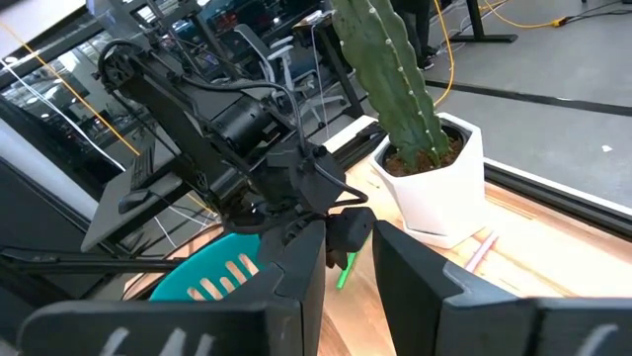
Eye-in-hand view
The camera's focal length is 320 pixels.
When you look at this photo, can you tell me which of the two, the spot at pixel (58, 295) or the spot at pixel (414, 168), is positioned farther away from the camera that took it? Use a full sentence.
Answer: Of the spot at pixel (58, 295) and the spot at pixel (414, 168), the one farther from the camera is the spot at pixel (58, 295).
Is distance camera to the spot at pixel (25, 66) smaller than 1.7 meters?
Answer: No.
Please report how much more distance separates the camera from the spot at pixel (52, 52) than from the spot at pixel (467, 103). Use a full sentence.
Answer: Depth-wise, the spot at pixel (52, 52) exceeds the spot at pixel (467, 103) by 0.52 meters.
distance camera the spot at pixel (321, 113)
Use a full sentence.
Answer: The estimated depth of the spot at pixel (321, 113) from the camera is 3.30 meters.
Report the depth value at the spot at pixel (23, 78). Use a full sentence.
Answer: In this image, the depth of the spot at pixel (23, 78) is roughly 2.77 meters.
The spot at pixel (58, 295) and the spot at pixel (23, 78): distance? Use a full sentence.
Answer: Between the spot at pixel (58, 295) and the spot at pixel (23, 78), the distance is 3.24 meters.
